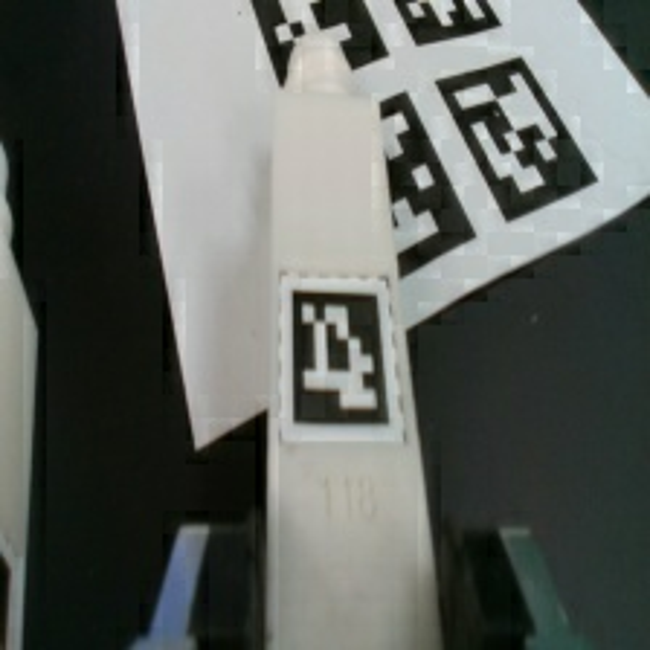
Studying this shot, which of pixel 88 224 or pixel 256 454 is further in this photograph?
pixel 88 224

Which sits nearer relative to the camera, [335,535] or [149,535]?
[335,535]

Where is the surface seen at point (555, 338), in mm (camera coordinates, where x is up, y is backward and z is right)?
(-3, -148, 72)

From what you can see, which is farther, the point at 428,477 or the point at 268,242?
the point at 268,242

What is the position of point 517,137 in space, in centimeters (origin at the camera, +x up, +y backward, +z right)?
(4.1, -18.4, 7.5)

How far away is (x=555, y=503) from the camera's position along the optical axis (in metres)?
0.13

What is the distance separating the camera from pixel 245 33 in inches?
7.37

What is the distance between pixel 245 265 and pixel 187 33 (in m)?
0.07

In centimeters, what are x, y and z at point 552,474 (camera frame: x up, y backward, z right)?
(-2.4, -12.9, 6.3)

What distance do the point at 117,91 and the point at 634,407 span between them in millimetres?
182

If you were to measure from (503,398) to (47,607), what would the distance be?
121mm

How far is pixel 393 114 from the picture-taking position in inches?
7.05

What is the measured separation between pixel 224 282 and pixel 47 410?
0.162 ft

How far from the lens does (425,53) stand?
197mm

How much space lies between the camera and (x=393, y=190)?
0.16 meters

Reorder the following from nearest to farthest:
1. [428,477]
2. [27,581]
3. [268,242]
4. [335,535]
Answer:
1. [335,535]
2. [27,581]
3. [428,477]
4. [268,242]

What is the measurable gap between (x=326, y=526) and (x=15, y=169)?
127mm

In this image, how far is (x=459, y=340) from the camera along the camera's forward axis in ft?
0.47

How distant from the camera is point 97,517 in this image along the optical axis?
109mm

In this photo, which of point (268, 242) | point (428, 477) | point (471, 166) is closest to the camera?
point (428, 477)

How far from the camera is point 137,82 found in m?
0.17

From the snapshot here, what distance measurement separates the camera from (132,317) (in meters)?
0.13

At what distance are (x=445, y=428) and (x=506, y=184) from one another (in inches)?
2.79
